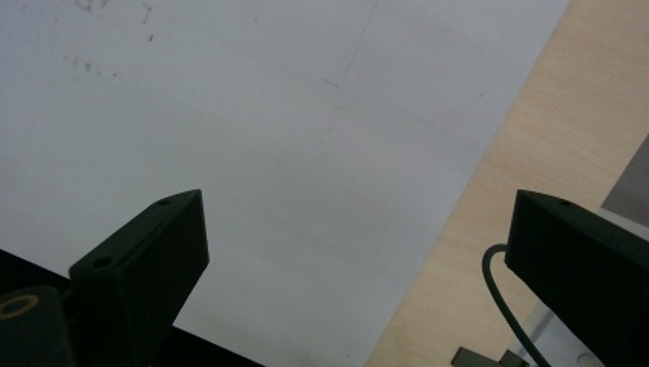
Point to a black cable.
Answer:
(504, 305)

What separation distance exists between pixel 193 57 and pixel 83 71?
0.10 metres

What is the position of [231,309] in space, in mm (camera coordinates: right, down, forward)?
(-91, 125, 330)

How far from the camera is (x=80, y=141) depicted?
1.004ft

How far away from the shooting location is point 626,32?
284 millimetres

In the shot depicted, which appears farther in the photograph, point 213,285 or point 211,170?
point 213,285

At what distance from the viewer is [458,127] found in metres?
0.29

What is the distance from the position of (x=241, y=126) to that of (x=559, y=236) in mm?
263

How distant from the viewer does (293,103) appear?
0.29 meters

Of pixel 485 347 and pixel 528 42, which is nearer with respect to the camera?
pixel 528 42

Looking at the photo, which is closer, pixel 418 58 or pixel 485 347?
pixel 418 58

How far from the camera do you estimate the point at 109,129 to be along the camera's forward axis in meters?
0.30

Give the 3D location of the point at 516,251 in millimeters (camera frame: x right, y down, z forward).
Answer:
(54, 19, 93)

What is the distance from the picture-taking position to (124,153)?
12.07 inches

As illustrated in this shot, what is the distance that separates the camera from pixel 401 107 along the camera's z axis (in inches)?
11.39

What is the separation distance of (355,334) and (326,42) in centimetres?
27.6

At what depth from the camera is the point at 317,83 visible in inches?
11.36

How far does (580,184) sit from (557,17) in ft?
0.50
